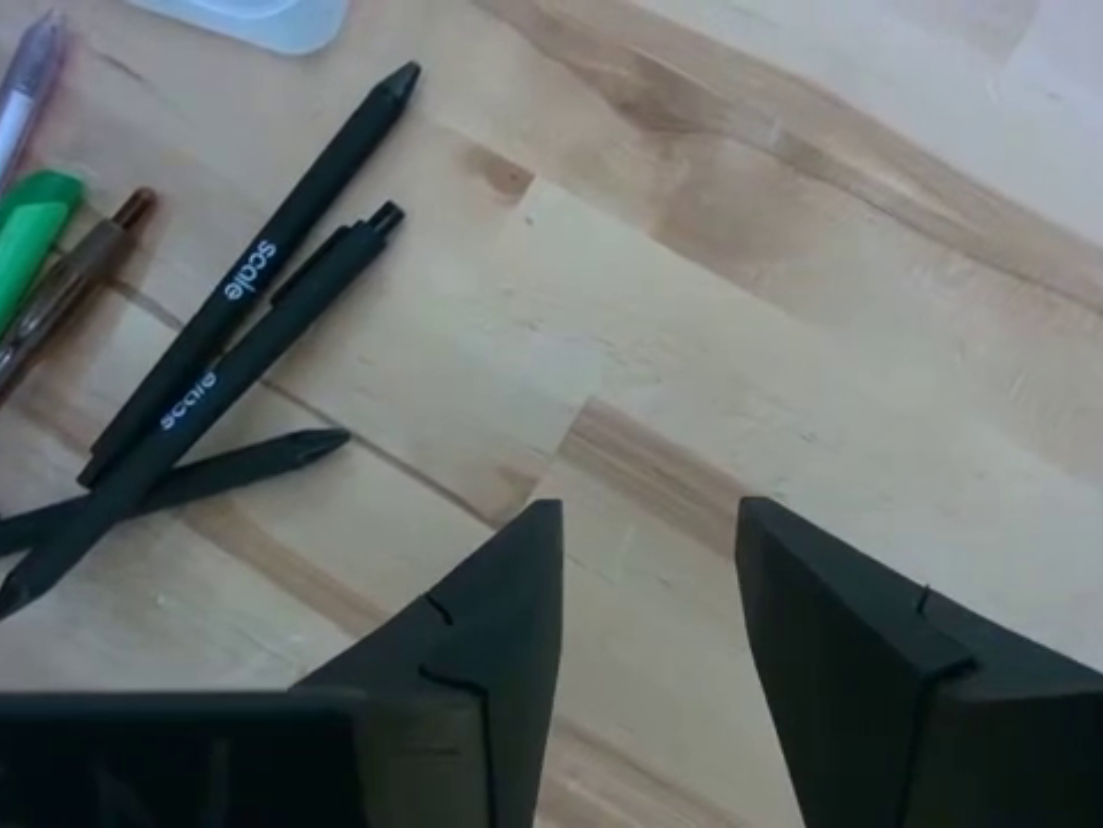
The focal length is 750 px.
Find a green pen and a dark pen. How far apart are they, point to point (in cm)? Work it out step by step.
Green pen: at (26, 221), depth ≈ 20.5 cm
Dark pen: at (366, 127), depth ≈ 20.6 cm
Offset in the image plane ≈ 9.8 cm
Depth offset = 20.6 - 20.5 = 0.1 cm
Distance = √(offset in the image plane² + depth offset²) = √(9.8² + 0.1²) = 9.8 cm
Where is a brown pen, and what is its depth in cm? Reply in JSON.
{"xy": [111, 238], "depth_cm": 20.7}
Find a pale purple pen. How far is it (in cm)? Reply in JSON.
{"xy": [31, 79], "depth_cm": 21.6}
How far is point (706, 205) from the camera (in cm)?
20.2
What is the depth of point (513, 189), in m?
0.21
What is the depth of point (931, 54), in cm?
20.1
